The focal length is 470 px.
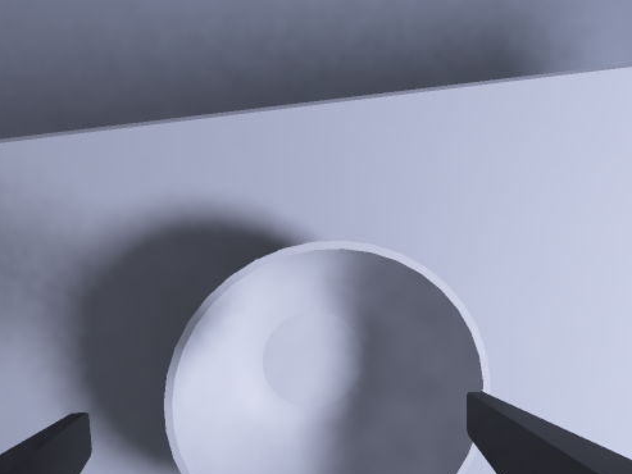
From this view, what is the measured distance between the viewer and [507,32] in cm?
91.3

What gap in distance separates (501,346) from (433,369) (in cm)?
5.3

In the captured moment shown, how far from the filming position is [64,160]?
0.204m

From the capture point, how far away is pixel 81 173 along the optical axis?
0.675ft

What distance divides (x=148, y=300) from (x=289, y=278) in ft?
0.224

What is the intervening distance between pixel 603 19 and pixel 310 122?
0.962 meters

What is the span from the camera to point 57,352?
0.210 meters

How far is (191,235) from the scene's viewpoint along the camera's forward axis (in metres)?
0.216

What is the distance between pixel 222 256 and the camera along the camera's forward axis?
0.219 meters

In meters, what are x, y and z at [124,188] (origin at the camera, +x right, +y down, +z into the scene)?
(-0.087, -0.022, 0.209)

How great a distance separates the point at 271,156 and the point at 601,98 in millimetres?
163

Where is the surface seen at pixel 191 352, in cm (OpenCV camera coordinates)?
(-5.1, 4.7, 18.4)

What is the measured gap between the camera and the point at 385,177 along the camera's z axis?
0.748 ft

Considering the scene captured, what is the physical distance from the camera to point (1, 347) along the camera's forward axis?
20.6 cm

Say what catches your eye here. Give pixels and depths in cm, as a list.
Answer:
- bowl (324,396): 22.9 cm
